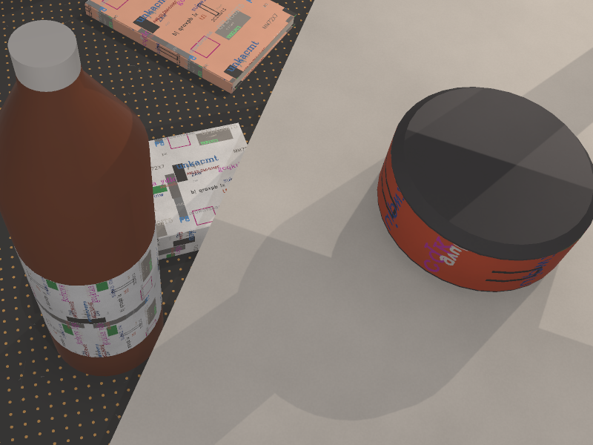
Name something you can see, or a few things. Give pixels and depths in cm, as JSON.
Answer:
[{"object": "can", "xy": [485, 188], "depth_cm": 28.3}, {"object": "book", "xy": [201, 32], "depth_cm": 76.2}, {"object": "bottle", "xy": [80, 205], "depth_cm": 37.8}]

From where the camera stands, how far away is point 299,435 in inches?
10.22

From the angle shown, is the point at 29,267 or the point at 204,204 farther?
the point at 204,204

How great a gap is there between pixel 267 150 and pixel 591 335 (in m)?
0.155

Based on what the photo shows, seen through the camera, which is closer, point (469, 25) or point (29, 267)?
point (469, 25)

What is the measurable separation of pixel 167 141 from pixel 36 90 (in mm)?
316

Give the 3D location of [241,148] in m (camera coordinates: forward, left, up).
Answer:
(0.661, 0.050, 0.066)

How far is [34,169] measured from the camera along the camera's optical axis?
14.36 inches

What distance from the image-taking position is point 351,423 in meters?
0.264

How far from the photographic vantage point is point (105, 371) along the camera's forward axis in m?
0.566

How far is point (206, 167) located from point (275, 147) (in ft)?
1.074

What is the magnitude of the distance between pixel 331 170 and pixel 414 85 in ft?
0.225

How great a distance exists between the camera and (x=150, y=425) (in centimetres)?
25.5

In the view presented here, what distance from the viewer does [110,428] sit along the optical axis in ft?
1.815

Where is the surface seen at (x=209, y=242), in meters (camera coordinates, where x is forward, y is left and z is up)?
(0.296, 0.035, -0.008)

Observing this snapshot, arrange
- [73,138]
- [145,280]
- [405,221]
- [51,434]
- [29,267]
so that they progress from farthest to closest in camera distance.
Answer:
[51,434], [145,280], [29,267], [73,138], [405,221]

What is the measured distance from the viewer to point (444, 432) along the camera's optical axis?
26.6 cm

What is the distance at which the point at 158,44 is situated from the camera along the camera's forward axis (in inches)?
29.42
